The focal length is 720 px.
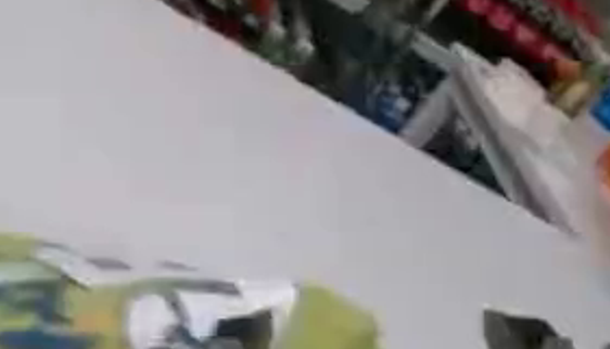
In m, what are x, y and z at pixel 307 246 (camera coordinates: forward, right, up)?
(0.469, 0.002, -0.046)

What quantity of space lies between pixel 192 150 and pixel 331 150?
0.544 feet

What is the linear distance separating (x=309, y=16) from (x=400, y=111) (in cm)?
29.2

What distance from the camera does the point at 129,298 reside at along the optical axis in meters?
0.317

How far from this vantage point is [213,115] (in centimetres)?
52.2

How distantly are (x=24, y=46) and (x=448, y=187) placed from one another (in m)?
0.422

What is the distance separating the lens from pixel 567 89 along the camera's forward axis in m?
1.653

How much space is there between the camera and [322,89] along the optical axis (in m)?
1.460

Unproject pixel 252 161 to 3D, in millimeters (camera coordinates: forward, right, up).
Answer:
(508, -36, 9)

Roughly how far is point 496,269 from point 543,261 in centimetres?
12.5

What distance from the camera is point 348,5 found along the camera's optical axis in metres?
1.414

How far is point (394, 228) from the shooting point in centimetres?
56.9

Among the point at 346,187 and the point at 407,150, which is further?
the point at 407,150

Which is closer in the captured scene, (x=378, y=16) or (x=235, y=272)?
(x=235, y=272)

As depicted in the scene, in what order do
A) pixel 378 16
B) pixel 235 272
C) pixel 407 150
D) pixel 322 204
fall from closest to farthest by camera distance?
pixel 235 272, pixel 322 204, pixel 407 150, pixel 378 16

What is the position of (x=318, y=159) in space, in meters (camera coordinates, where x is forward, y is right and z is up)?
(0.576, 0.011, 0.012)

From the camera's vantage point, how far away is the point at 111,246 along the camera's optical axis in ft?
1.177

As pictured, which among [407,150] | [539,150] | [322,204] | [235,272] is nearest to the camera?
[235,272]

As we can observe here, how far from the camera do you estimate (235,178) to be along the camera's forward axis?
47.6cm

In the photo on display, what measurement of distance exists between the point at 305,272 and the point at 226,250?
0.187 feet

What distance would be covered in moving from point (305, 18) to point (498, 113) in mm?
579

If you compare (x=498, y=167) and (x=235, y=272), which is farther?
(x=498, y=167)

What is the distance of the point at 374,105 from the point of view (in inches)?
61.16
